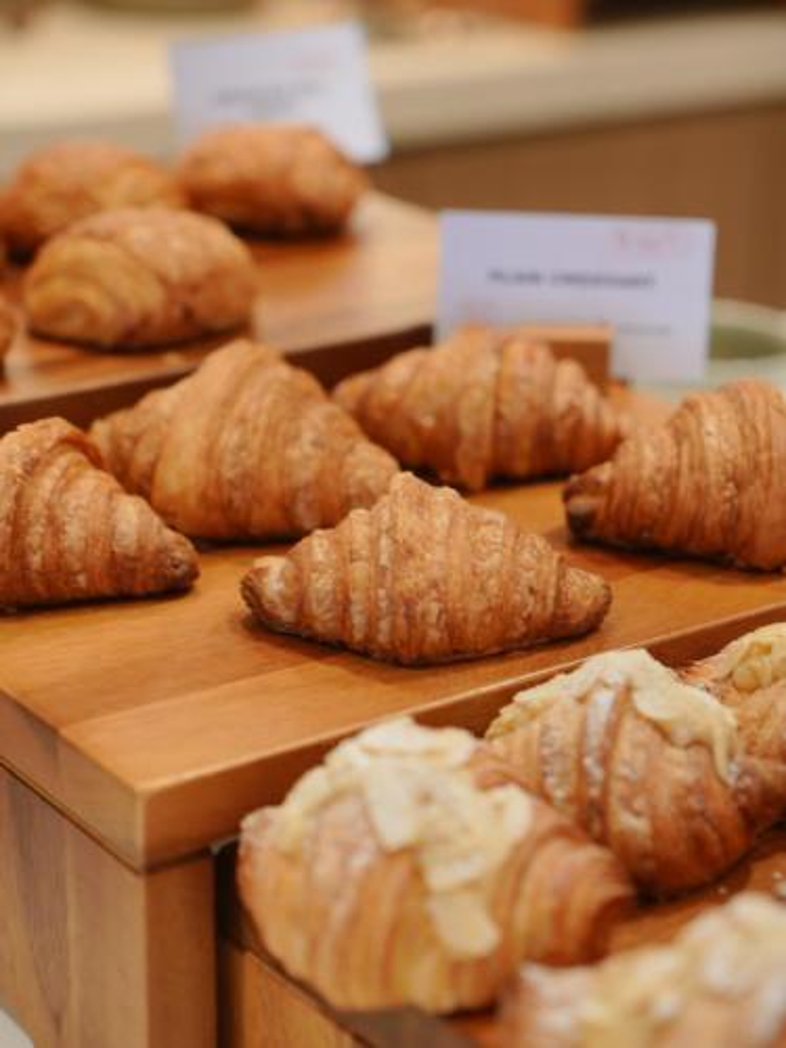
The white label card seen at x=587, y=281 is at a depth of 1235 millimeters.
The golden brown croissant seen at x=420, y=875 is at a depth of 839 millimeters.
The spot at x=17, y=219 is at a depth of 1344 millimeters.
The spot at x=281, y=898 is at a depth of 850 millimeters.
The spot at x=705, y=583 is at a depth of 1060 millimeters.
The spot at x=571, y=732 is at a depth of 910 millimeters.
